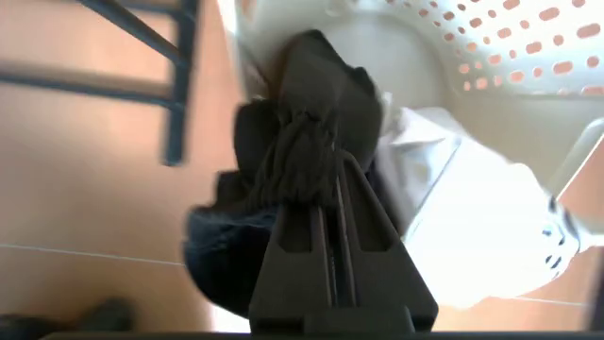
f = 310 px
Comparing pixel (426,225) with pixel (69,207), the object at greater depth is pixel (69,207).
The camera sees pixel (64,291) at a depth of 0.63 m.
The camera sees pixel (530,150) at a depth of 0.40 m.
From the camera's viewpoint, the farther of pixel (501,320) and pixel (494,30) is pixel (501,320).
Taking depth into account, pixel (494,30) and pixel (64,291) are 0.92 m apart.
Pixel (55,256) sits 0.62 m from the camera.
As the crow flies, pixel (55,256) to pixel (426,225) is 0.72 m.
